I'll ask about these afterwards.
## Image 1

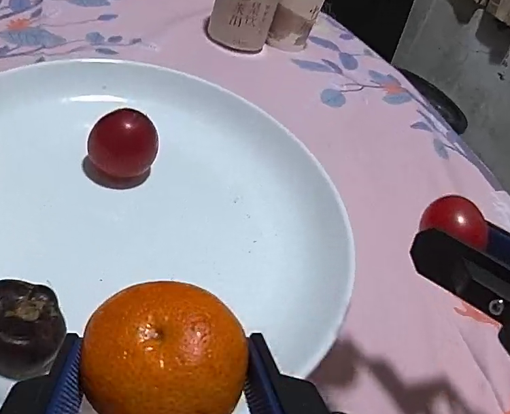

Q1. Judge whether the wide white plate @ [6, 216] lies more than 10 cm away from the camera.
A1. Yes.

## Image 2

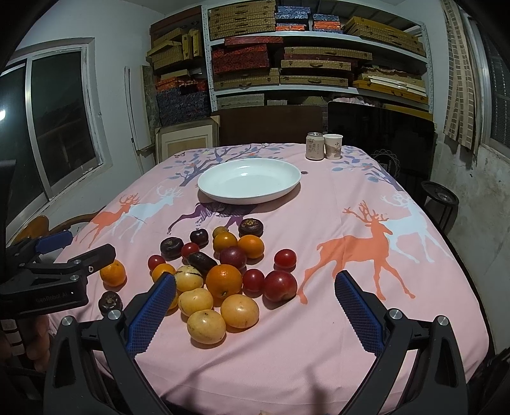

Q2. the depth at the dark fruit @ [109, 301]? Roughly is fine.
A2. Seen from the camera, the dark fruit @ [109, 301] lies at a depth of 20 cm.

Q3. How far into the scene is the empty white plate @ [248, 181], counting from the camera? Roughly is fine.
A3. The empty white plate @ [248, 181] lies at roughly 52 cm from the camera.

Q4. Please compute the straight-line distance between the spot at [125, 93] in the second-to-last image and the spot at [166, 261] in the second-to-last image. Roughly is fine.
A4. The spot at [125, 93] in the second-to-last image and the spot at [166, 261] in the second-to-last image are 14 cm apart.

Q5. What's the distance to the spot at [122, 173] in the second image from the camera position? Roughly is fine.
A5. The range from the camera to the spot at [122, 173] in the second image is 133 cm.

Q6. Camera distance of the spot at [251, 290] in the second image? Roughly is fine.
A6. The estimated depth of the spot at [251, 290] in the second image from the camera is 24 cm.

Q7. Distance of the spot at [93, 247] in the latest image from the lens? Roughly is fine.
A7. The z-distance from the camera to the spot at [93, 247] in the latest image is 32 cm.

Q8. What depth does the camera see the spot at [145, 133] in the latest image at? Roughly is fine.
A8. Measured from the camera, the spot at [145, 133] in the latest image is 149 cm away.

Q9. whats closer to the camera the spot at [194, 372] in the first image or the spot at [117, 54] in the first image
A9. Of the spot at [194, 372] in the first image and the spot at [117, 54] in the first image, the shallower in depth is the spot at [194, 372] in the first image.

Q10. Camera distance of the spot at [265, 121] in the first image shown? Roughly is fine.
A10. The camera depth at the spot at [265, 121] in the first image shown is 29 cm.

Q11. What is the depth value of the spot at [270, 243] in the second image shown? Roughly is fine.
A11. The z-distance from the camera to the spot at [270, 243] in the second image shown is 32 cm.

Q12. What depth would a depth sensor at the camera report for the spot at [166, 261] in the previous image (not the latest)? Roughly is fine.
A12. Along the camera's viewing axis, the spot at [166, 261] in the previous image (not the latest) is 21 cm out.

